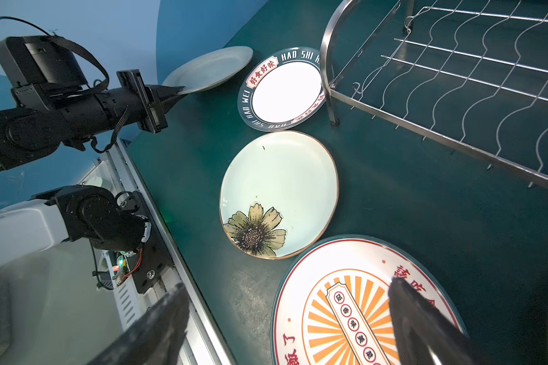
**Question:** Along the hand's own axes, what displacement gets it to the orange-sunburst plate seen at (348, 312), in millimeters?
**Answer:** right by 78 millimeters, down by 160 millimeters, forward by 95 millimeters

